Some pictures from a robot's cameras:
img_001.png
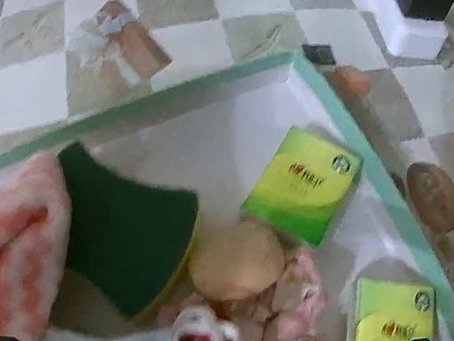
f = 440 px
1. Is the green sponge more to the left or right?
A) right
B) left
B
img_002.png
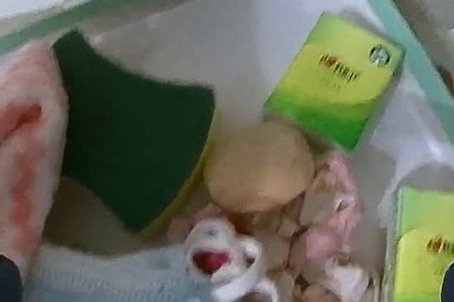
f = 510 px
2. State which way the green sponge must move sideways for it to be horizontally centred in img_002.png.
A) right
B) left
A
